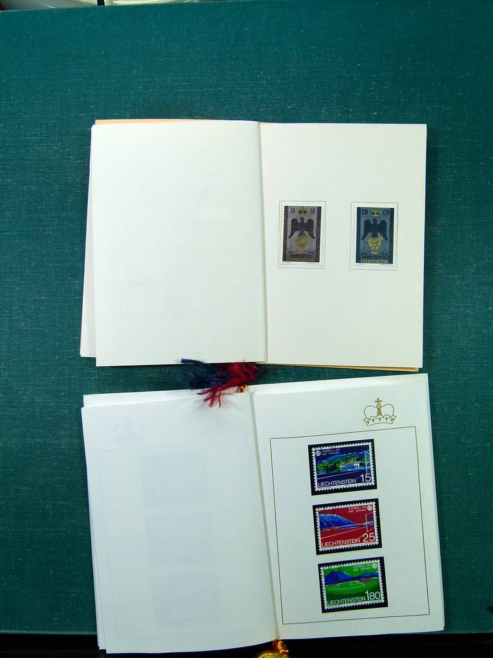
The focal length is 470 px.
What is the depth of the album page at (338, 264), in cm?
29.2
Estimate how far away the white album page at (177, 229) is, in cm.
29.2
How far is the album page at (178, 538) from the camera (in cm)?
28.6
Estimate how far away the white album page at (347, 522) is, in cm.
28.8
